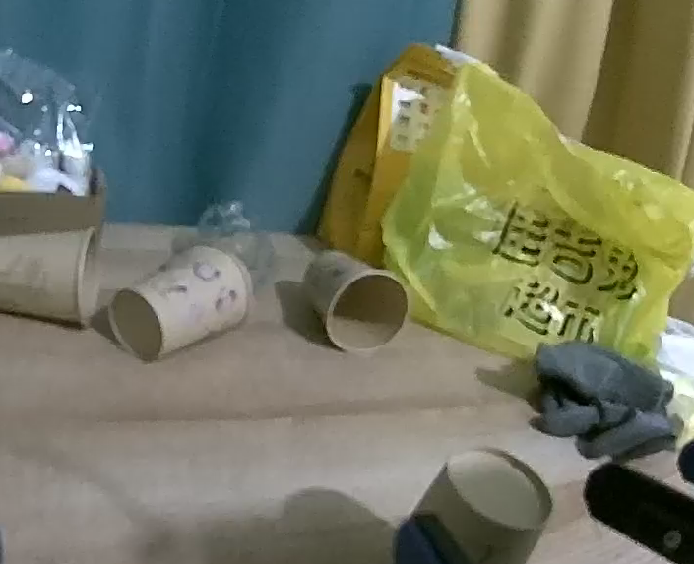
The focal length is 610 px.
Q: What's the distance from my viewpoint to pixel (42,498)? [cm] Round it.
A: 25
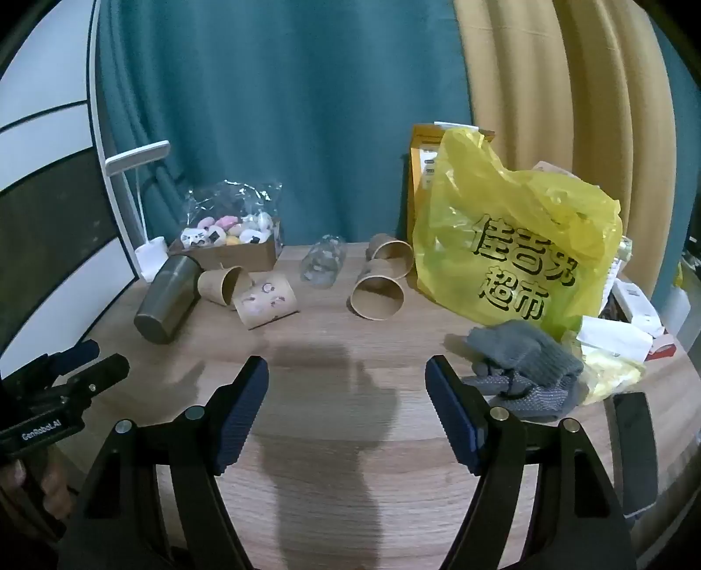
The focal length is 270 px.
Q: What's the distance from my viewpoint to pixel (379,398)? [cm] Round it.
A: 28
